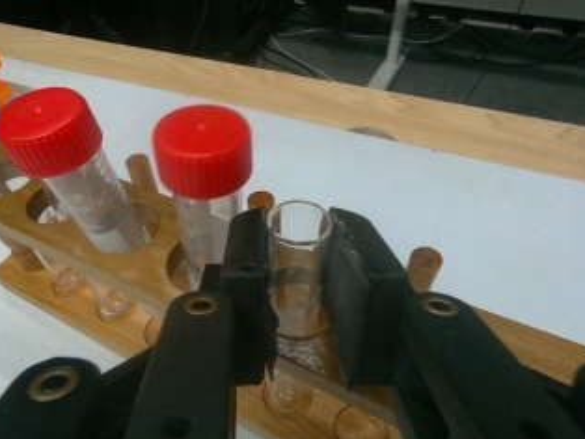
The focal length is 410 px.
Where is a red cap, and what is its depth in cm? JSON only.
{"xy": [200, 134], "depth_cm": 8.1}
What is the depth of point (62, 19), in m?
1.40
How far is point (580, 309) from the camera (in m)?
0.19
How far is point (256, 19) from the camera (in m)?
1.69
